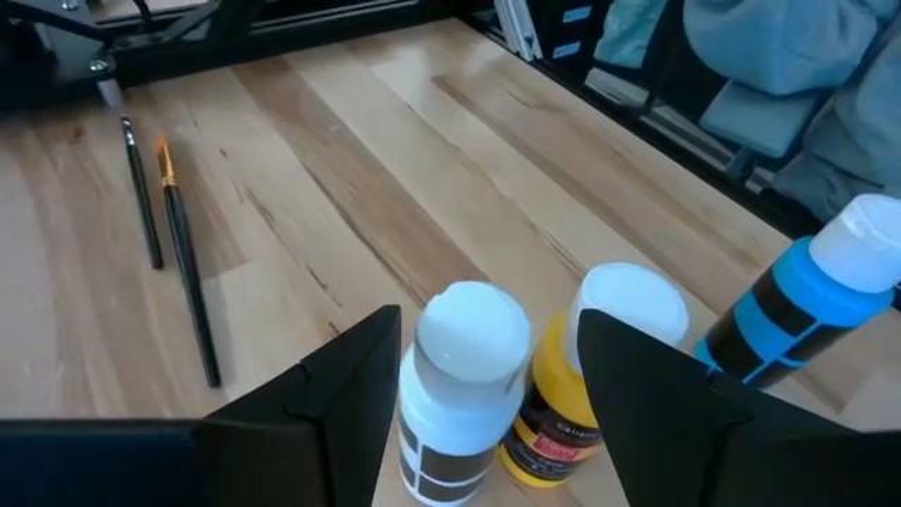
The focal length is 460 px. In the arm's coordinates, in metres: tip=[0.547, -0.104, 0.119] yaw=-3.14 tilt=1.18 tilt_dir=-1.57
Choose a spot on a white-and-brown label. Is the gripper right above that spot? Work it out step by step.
White-and-brown label: pixel (449, 466)
Going straight down, the gripper lands at: (495, 336)
Error right in the image ≈ -0.010 m
Error up in the image ≈ -0.013 m
Image right, in the arm's axes = (cos(yaw), sin(yaw)) = (cos(-3.14), sin(-3.14)) = (-1.000, -0.002)
Image up, in the arm's axes = (-sin(yaw), cos(yaw)) = (0.002, -1.000)
Move = error right * image right + error up * image up = -0.010 * (-1.000, -0.002) + (-0.013) * (0.002, -1.000) = (0.010, 0.013) m
Target = tip + move = (0.547, -0.104) + (0.010, 0.013) = (0.557, -0.091) m
Length of the move = sqrt(0.010^2 + 0.013^2) = 0.016 m
Lined up (within 0.02 m)? 0.016 < 0.02, so yes
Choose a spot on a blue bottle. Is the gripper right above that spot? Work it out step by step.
Blue bottle: pixel (796, 304)
Going straight down, the gripper lands at: (495, 336)
Error right in the image ≈ 0.114 m
Error up in the image ≈ 0.042 m
Image right, in the arm's axes = (cos(yaw), sin(yaw)) = (cos(-3.14), sin(-3.14)) = (-1.000, -0.002)
Image up, in the arm's axes = (-sin(yaw), cos(yaw)) = (0.002, -1.000)
Move = error right * image right + error up * image up = 0.114 * (-1.000, -0.002) + 0.042 * (0.002, -1.000) = (-0.114, -0.042) m
Target = tip + move = (0.547, -0.104) + (-0.114, -0.042) = (0.433, -0.146) m
Length of the move = sqrt((-0.114)^2 + (-0.042)^2) = 0.121 m
Lined up (within 0.02 m)? 0.121 >= 0.02, so no
